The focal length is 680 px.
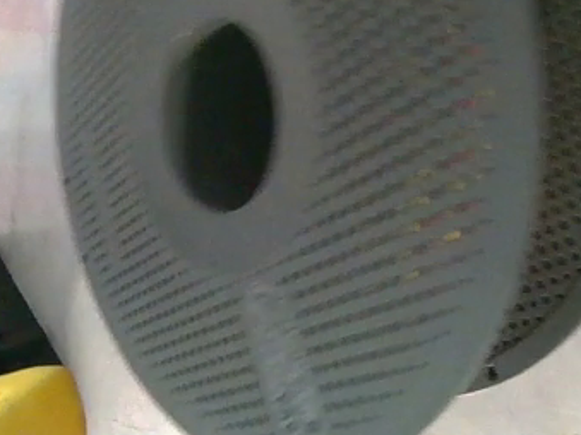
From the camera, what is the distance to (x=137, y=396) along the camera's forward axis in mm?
380

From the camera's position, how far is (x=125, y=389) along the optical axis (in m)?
0.390

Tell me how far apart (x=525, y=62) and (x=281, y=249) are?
79mm

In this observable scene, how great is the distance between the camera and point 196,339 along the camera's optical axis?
20.1cm

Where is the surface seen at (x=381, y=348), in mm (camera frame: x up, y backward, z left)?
(-28, -147, -20)

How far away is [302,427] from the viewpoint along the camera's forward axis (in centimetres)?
17.2

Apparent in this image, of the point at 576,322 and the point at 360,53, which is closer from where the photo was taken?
the point at 360,53

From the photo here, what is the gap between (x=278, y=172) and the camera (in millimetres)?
166

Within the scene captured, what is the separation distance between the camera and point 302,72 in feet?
0.503

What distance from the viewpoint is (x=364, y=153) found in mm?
142

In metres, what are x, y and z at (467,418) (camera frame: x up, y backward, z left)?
(-0.063, -0.216, -0.056)

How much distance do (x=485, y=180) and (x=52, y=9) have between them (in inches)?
13.85

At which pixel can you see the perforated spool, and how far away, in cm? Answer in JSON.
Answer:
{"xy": [316, 125], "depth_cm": 15.2}

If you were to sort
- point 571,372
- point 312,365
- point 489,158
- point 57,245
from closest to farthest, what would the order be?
point 489,158
point 312,365
point 571,372
point 57,245

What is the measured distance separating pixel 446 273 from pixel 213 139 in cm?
9.4

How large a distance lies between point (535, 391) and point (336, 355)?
0.074 m

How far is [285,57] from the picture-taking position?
157 mm
